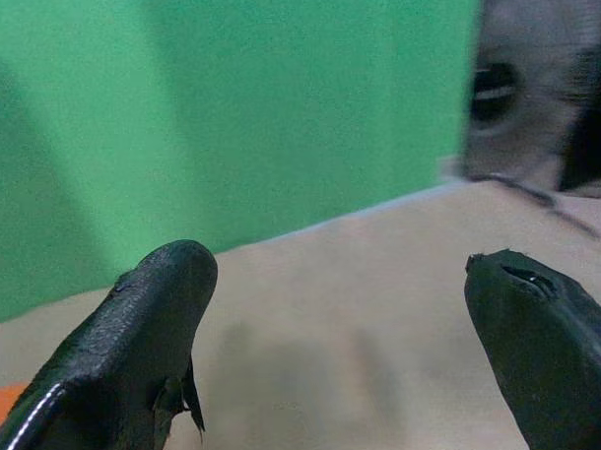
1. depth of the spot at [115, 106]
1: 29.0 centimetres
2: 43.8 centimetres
1
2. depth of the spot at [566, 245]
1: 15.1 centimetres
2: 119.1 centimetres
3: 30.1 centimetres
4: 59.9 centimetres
3
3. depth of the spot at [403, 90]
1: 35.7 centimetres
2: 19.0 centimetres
1
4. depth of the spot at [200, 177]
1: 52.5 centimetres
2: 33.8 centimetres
2
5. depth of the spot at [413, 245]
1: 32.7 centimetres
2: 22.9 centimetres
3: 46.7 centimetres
1
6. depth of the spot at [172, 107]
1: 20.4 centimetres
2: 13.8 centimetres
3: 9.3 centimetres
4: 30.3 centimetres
4
